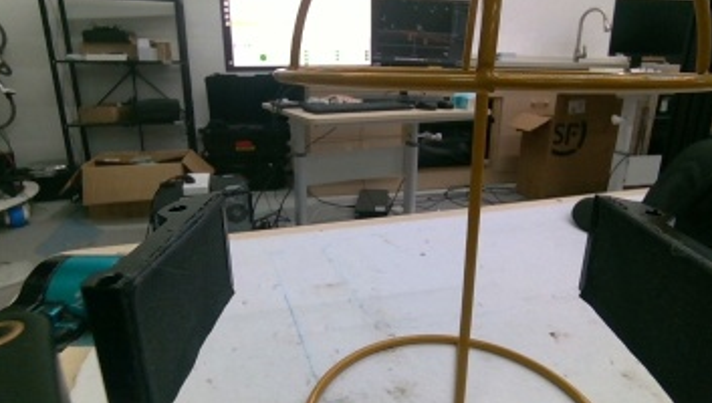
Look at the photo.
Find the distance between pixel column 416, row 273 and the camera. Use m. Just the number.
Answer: 0.400
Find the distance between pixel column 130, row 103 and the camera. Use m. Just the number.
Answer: 2.846
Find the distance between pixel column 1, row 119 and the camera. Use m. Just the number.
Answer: 2.786
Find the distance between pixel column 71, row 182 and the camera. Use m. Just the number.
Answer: 2.683
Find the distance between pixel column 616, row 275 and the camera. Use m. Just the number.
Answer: 0.086
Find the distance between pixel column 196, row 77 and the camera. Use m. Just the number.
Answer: 3.008
